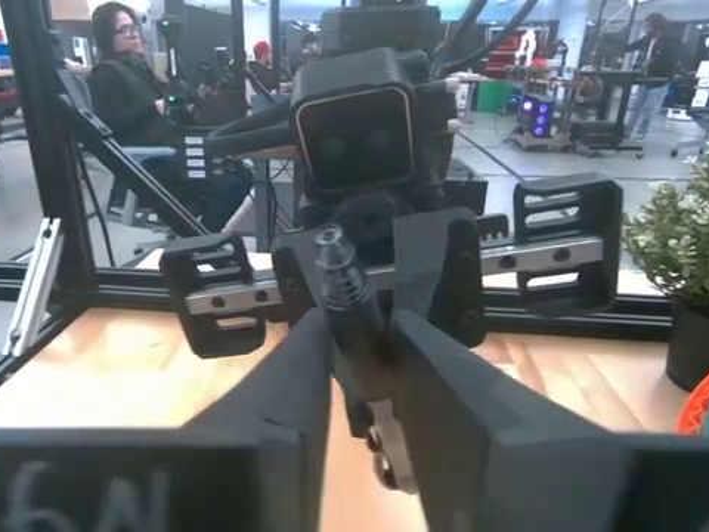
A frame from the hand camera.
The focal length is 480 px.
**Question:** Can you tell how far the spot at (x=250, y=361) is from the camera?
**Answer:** Maybe 17.8 in.

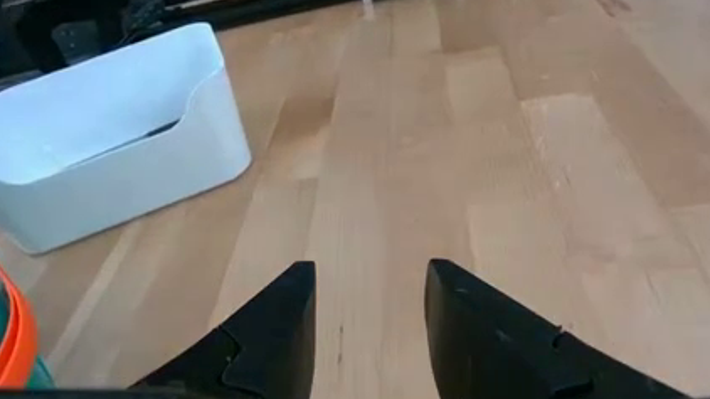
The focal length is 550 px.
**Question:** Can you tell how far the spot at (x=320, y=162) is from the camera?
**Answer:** Maybe 15.3 in.

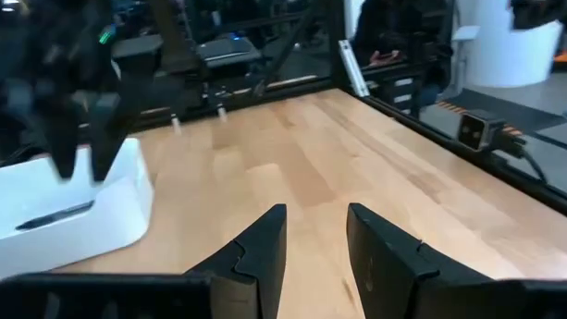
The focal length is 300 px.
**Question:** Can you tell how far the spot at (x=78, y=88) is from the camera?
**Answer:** Maybe 10.7 in.

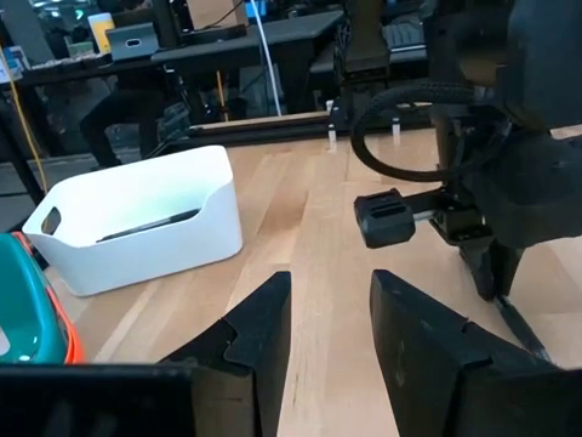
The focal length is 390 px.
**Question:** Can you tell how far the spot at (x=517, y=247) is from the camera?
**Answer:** Maybe 8.1 in.

